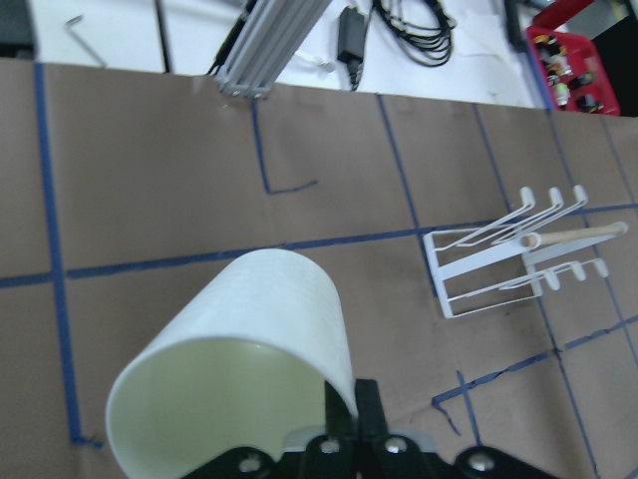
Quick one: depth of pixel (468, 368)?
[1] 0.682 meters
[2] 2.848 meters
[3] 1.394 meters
1

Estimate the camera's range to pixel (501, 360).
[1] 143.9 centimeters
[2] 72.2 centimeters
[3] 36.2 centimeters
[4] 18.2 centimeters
2

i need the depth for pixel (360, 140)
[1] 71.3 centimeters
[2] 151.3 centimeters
1

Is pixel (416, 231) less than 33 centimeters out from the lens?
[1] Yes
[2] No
2

